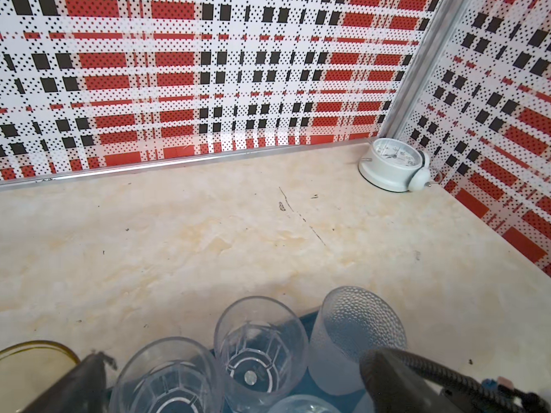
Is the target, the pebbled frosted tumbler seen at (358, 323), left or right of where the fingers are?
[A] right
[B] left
[A] right
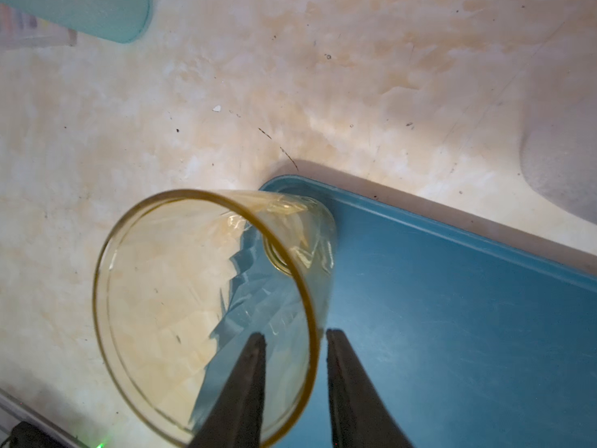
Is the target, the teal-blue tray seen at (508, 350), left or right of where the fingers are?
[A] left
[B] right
[B] right
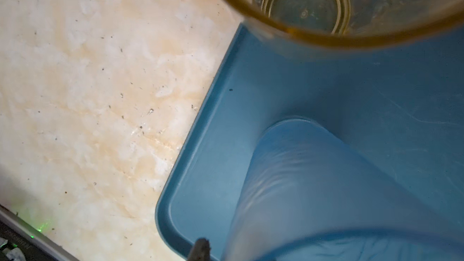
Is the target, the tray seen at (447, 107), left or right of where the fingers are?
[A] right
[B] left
[A] right
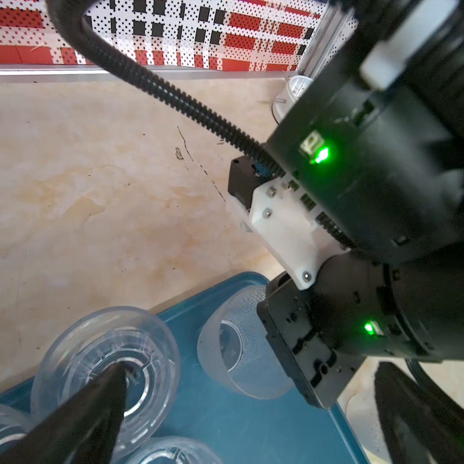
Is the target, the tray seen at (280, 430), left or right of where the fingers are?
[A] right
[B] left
[A] right
